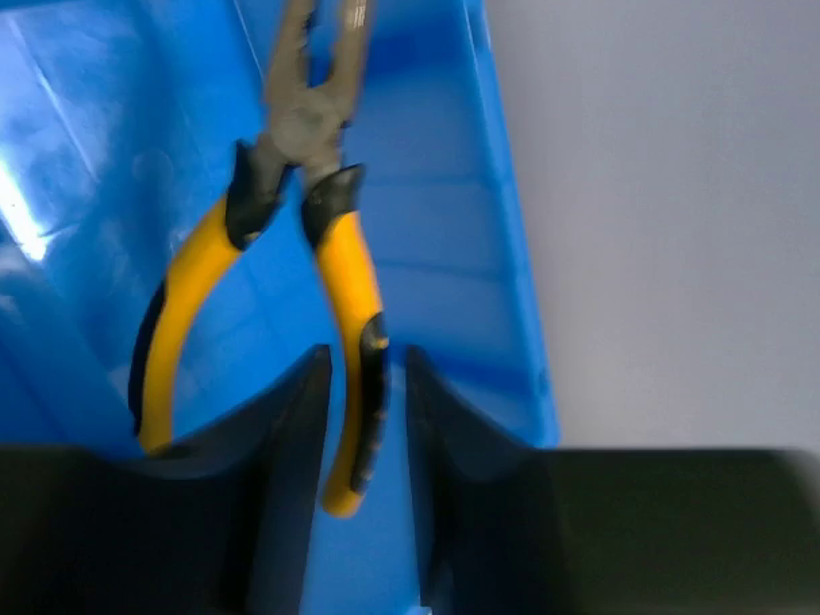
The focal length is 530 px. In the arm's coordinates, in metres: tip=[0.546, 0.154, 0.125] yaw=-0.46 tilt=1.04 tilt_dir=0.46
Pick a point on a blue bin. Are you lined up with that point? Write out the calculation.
Blue bin: pixel (110, 80)
Spot straight below the gripper: (196, 314)
Gap right in the image: about -0.031 m
Gap up in the image: about 0.089 m
Image right, in the arm's axes = (cos(yaw), sin(yaw)) = (cos(-0.46), sin(-0.46)) = (0.896, -0.444)
Image up, in the arm's axes = (-sin(yaw), cos(yaw)) = (0.444, 0.896)
Move = gap right * image right + gap up * image up = -0.031 * (0.896, -0.444) + 0.089 * (0.444, 0.896) = (0.012, 0.094) m
Target = tip + move = (0.546, 0.154) + (0.012, 0.094) = (0.558, 0.248) m
Distance to move = sqrt(0.012^2 + 0.094^2) = 0.095 m
Lined up (within 0.02 m)? 0.095 >= 0.02, so no
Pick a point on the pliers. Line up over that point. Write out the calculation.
Pliers: pixel (308, 118)
Spot straight below the gripper: (196, 314)
Gap right in the image: about -0.032 m, after correcting for the viewing angle (in raw pixels, the point is right of the landing spot)
Gap up in the image: about 0.059 m
Image right, in the arm's axes = (cos(yaw), sin(yaw)) = (cos(-0.46), sin(-0.46)) = (0.896, -0.444)
Image up, in the arm's axes = (-sin(yaw), cos(yaw)) = (0.444, 0.896)
Move = gap right * image right + gap up * image up = -0.032 * (0.896, -0.444) + 0.059 * (0.444, 0.896) = (-0.002, 0.067) m
Target = tip + move = (0.546, 0.154) + (-0.002, 0.067) = (0.544, 0.221) m
Distance to move = sqrt((-0.002)^2 + 0.067^2) = 0.067 m
Lined up before the move (within 0.02 m)? 0.067 >= 0.02, so no
